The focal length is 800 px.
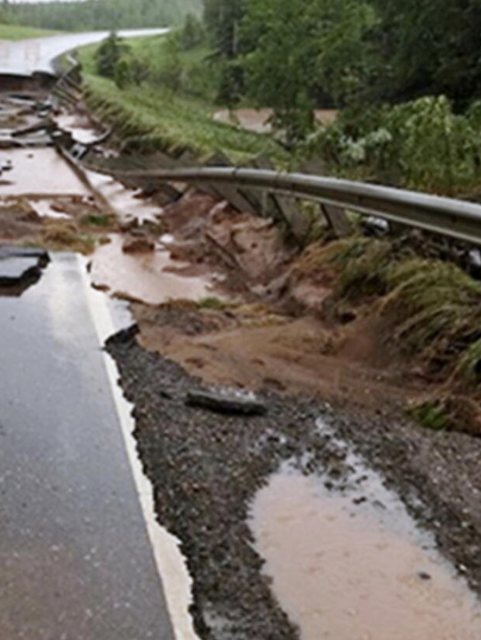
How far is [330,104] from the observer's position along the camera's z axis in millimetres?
59675

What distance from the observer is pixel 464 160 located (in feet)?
28.0

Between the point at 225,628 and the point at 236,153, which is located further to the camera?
the point at 236,153

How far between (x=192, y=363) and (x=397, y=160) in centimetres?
457

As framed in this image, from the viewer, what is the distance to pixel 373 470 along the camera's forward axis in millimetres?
3480

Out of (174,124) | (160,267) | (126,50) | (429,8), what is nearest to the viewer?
(160,267)

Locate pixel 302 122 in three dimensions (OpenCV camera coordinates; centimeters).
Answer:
(300, -966, 3934)

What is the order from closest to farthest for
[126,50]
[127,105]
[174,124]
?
[174,124] < [127,105] < [126,50]

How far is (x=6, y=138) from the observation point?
1771cm

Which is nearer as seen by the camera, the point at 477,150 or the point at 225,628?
the point at 225,628

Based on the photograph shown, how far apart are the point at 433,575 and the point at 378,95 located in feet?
131

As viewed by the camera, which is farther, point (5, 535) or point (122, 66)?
point (122, 66)

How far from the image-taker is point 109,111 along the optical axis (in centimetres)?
2251

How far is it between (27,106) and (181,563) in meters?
25.3

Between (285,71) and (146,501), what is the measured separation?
42149 millimetres

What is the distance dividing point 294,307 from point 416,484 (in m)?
3.14

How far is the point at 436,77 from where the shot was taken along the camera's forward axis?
33845 millimetres

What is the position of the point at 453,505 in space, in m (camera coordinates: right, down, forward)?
(0.81, 0.71, 3.17)

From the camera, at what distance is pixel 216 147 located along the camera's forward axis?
13851mm

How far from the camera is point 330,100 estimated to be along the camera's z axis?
5765 cm

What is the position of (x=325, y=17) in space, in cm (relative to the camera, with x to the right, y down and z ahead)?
(470, -1695, 4505)

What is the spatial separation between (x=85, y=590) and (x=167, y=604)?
260 mm

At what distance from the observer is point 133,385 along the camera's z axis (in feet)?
13.9
